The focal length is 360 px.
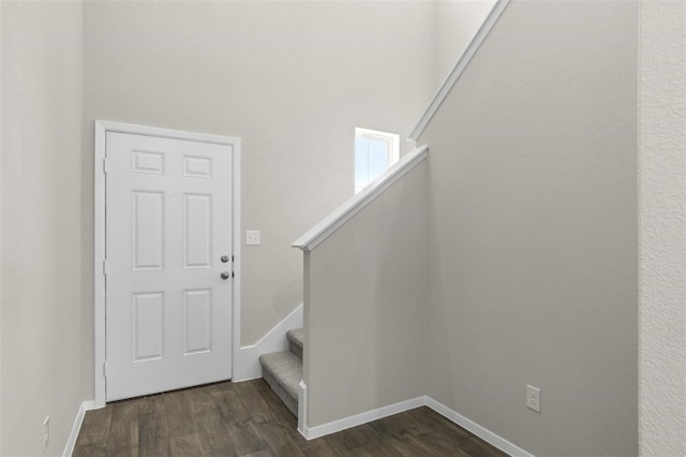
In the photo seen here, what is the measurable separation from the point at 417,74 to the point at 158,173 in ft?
9.90

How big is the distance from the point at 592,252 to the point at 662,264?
113 centimetres

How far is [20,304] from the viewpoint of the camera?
4.18ft

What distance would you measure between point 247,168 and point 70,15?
1.45m

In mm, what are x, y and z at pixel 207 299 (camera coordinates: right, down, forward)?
(-1100, 578, 2916)

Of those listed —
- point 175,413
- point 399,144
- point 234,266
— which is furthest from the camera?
point 399,144

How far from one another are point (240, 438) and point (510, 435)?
5.08 ft

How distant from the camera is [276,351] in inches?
124

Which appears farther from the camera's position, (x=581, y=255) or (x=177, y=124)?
(x=177, y=124)

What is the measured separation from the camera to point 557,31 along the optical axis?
5.72ft

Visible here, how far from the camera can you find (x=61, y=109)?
6.34 feet

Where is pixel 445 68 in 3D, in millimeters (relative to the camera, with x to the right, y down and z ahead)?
(1219, -1909, 4281)

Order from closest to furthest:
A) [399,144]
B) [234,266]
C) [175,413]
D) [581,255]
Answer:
1. [581,255]
2. [175,413]
3. [234,266]
4. [399,144]

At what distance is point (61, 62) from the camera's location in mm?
1930

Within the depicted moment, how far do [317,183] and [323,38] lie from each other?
1.42m

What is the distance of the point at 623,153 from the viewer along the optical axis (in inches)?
59.4

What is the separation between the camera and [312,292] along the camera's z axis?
2.13m

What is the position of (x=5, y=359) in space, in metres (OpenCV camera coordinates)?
(-1.06, 0.41, 1.13)

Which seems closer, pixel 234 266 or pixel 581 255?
pixel 581 255

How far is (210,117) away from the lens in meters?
2.94

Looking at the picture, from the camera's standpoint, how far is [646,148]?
67 centimetres

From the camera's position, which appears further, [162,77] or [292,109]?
[292,109]

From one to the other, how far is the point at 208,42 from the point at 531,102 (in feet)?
8.20
